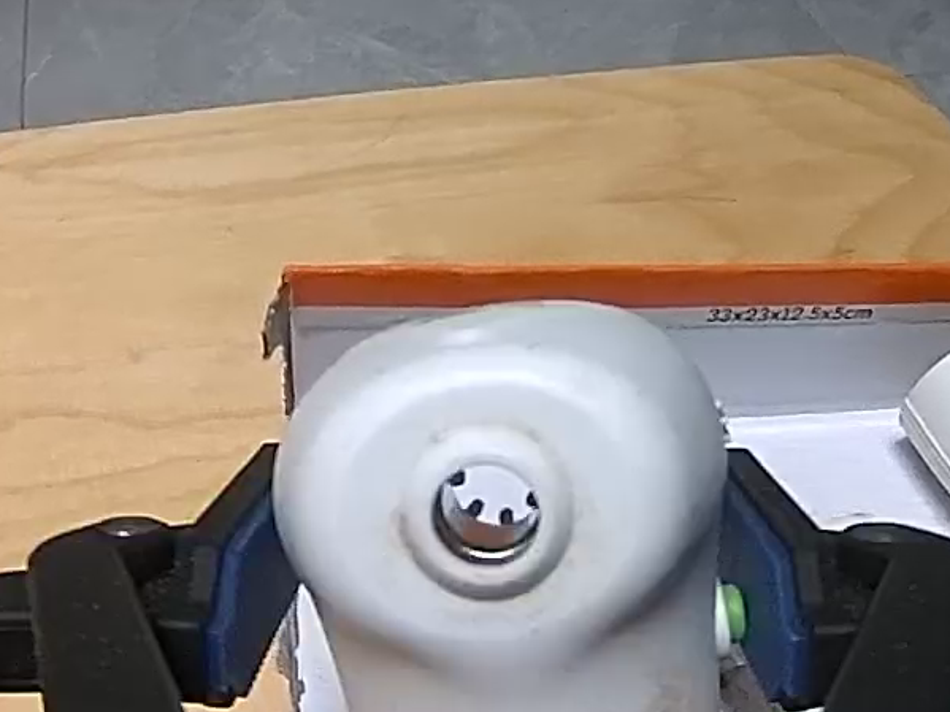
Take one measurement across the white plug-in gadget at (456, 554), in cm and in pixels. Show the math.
Physical span: about 4.2 cm
Endpoints: (289, 554), (716, 554)
Span in the image = 716 - 289 = 427 px
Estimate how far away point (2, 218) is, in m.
0.30
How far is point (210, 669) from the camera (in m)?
0.09
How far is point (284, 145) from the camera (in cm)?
33.5
